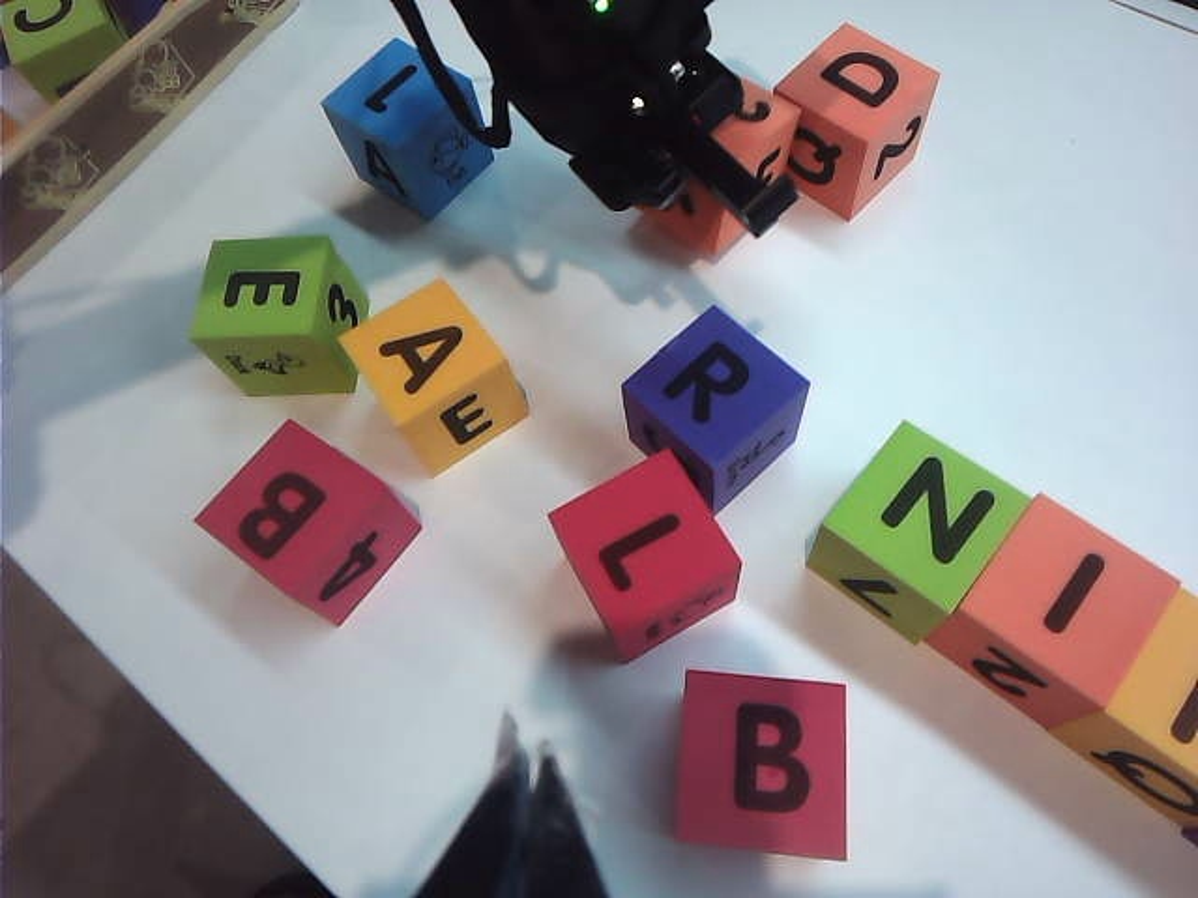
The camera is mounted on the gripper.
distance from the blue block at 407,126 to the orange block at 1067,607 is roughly 13 in
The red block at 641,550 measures 2 in across.
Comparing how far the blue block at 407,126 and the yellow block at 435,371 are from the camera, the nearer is the yellow block.
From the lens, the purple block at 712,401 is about 12 in away.
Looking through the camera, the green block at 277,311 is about 14 in away.
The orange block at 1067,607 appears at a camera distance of 11 in.
